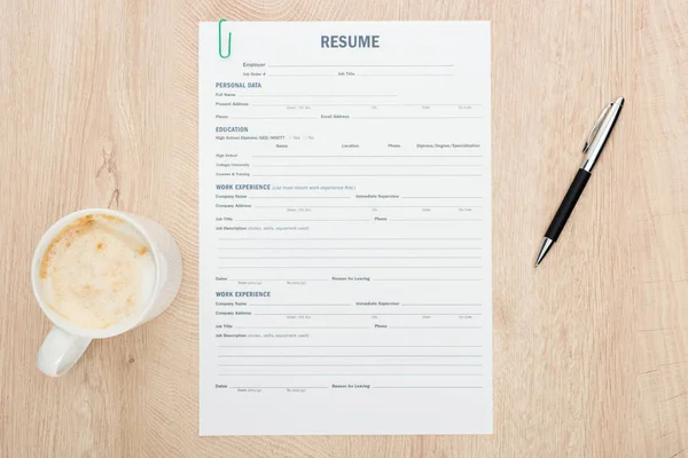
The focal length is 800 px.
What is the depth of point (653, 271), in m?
0.583
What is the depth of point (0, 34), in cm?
58.0
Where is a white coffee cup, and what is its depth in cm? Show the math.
Pixel: (80, 337)
Endpoints: (36, 362), (169, 233)
Span in pixels = √((169 - 36)² + (362 - 233)²) = 185 px
Physical span ≈ 12.3 cm
Depth = focal length · physical span / span in pixels = 800 · 12.3 / 185 = 53.2 cm
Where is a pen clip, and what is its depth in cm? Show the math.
Pixel: (596, 127)
Endpoints: (583, 151), (610, 103)
Span in pixels = √((610 - 583)² + (151 - 103)²) = 55 px
Physical span ≈ 4.0 cm
Depth = focal length · physical span / span in pixels = 800 · 4.0 / 55 = 58.2 cm
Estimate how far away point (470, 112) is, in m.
0.583
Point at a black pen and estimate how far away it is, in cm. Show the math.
Pixel: (581, 174)
Endpoints: (537, 266), (619, 97)
Span in pixels = √((619 - 537)² + (266 - 97)²) = 188 px
Physical span ≈ 13.5 cm
Depth = focal length · physical span / span in pixels = 800 · 13.5 / 188 = 57.4 cm
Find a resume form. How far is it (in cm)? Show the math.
Pixel: (346, 230)
Endpoints: (339, 24), (350, 433)
Span in pixels = √((350 - 339)² + (433 - 24)²) = 409 px
Physical span ≈ 29.7 cm
Depth = focal length · physical span / span in pixels = 800 · 29.7 / 409 = 58.1 cm
